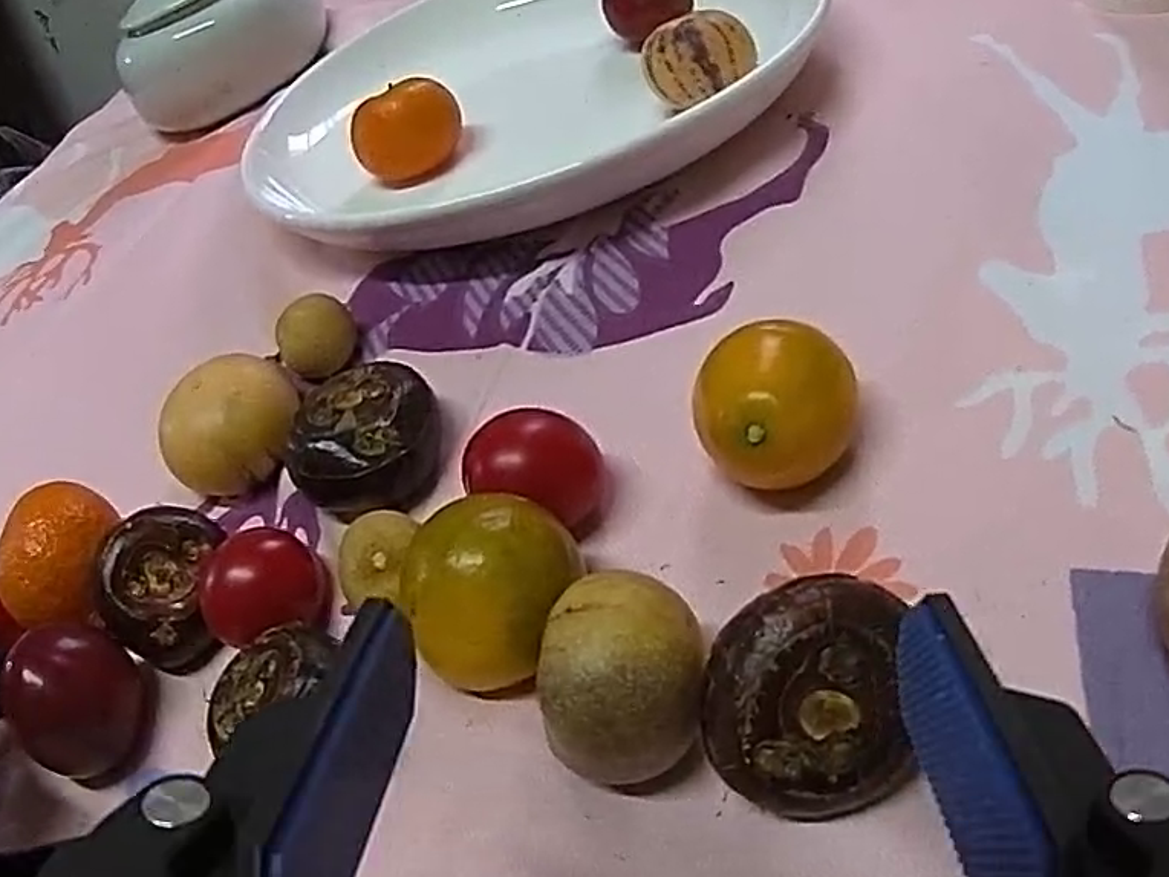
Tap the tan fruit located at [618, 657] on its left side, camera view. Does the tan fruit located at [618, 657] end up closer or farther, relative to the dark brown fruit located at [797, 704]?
closer

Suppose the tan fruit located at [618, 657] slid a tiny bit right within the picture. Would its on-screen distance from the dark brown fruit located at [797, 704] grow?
no

